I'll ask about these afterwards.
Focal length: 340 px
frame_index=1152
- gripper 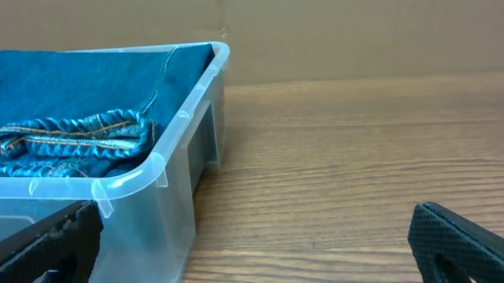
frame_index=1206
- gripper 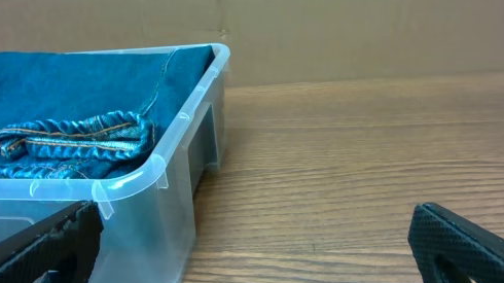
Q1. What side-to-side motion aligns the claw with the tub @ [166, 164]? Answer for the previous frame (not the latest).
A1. 5.9 cm left.

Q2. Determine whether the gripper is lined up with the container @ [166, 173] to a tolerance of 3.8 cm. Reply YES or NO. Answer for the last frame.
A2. NO.

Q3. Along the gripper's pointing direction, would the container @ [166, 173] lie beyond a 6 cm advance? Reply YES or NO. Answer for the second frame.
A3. YES.

